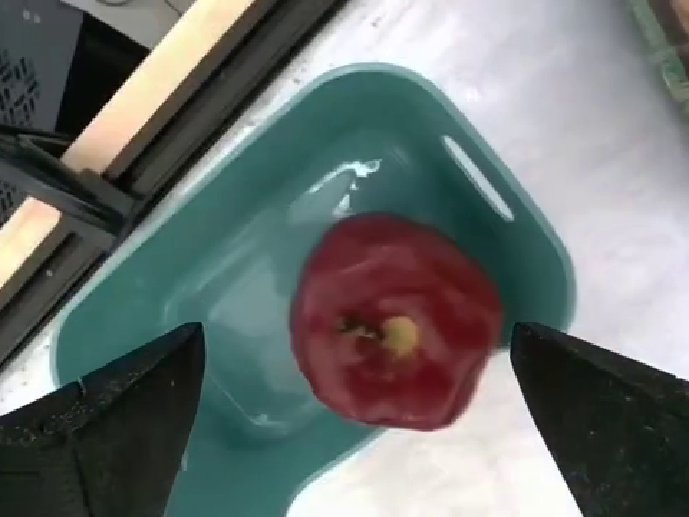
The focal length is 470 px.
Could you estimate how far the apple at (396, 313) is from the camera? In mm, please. 113 mm
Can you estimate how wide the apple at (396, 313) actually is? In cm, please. 5.2 cm
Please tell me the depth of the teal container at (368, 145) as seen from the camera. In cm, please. 17.4 cm
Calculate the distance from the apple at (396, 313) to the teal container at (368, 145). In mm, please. 83 mm
